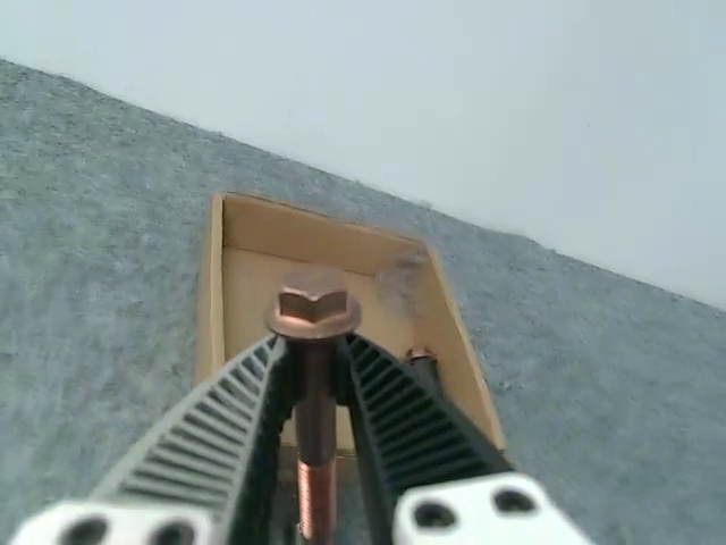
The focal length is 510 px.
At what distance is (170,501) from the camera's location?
79 millimetres

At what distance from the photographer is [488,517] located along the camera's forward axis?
7.1 cm

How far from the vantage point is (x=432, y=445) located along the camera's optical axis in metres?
0.09

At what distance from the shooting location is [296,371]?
0.394 ft

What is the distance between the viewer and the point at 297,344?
11.7cm

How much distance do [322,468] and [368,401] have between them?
4.8cm

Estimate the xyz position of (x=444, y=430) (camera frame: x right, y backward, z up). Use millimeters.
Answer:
(16, -93, -29)

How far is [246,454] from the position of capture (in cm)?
8.7

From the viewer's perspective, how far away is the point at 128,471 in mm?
85

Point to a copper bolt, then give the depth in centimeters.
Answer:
[314,342], 11.3 centimeters

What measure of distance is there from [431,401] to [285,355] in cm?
3.6

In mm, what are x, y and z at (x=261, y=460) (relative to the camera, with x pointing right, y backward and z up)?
(-17, -93, -34)

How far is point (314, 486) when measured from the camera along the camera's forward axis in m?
0.14

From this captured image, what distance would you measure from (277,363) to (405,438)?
35mm
